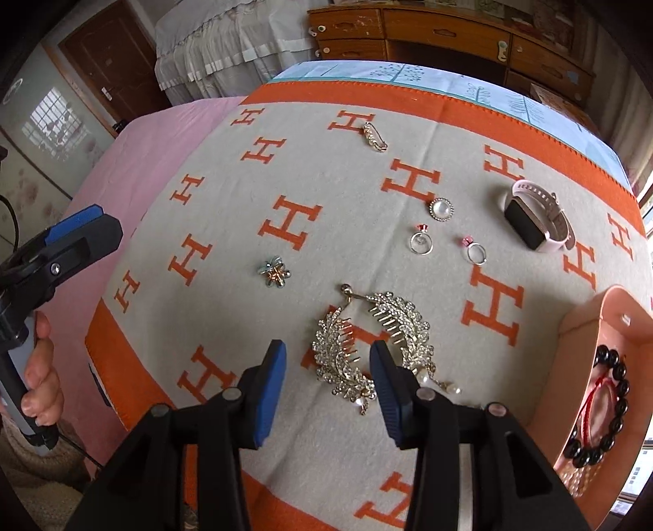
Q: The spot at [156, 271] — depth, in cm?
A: The spot at [156, 271] sits about 22.8 centimeters away.
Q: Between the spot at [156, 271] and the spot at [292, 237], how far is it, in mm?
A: The distance is about 163 millimeters.
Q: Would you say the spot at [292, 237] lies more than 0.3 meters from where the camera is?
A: no
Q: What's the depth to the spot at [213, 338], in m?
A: It's 0.182 meters away.
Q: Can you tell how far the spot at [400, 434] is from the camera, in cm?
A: Its depth is about 6.7 centimeters.
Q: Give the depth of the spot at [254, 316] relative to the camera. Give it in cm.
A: Somewhere near 18.1 centimeters.
